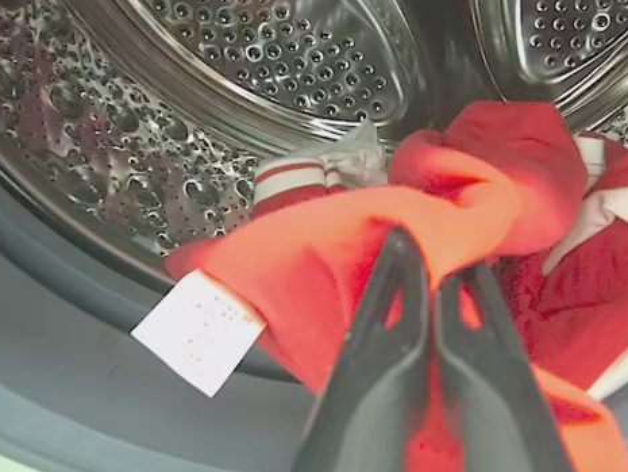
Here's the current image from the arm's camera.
lens-to-spot at column 128, row 409 distance ... 0.228 m
the spot at column 211, row 414 z distance from camera ... 0.241 m
the spot at column 123, row 359 distance to camera ... 0.238 m
the spot at column 69, row 376 depth value ... 0.223 m
